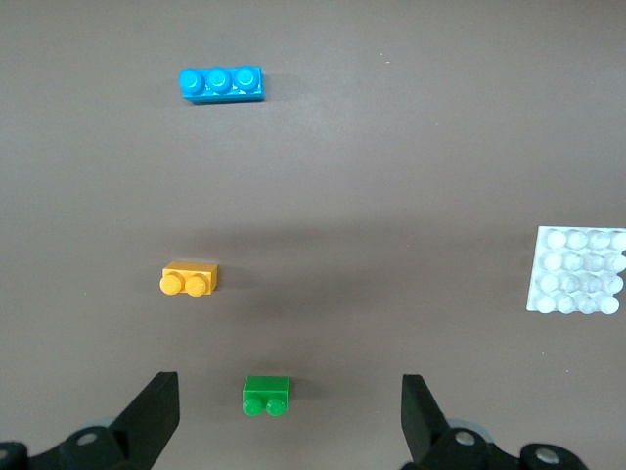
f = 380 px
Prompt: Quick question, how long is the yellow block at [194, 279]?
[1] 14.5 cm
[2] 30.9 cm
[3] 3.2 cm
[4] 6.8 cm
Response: [4] 6.8 cm

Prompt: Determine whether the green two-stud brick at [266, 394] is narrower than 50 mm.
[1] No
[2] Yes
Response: [1] No

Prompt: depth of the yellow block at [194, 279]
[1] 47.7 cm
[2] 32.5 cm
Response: [1] 47.7 cm

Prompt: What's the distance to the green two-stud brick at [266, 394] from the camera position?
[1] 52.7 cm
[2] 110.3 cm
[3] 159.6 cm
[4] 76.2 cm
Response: [1] 52.7 cm

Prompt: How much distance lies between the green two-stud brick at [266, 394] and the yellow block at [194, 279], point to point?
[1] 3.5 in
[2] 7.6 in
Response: [2] 7.6 in

